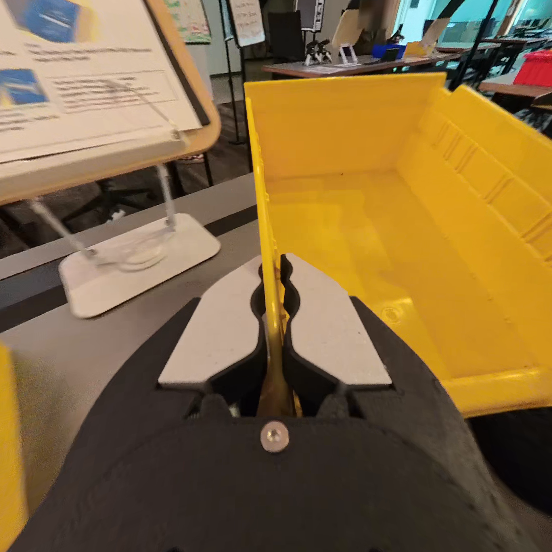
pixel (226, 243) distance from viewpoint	41.6 cm
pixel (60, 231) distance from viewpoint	30.3 cm
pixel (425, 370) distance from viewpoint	6.6 cm
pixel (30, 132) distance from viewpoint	23.5 cm
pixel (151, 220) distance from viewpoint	46.8 cm
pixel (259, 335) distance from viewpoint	7.7 cm
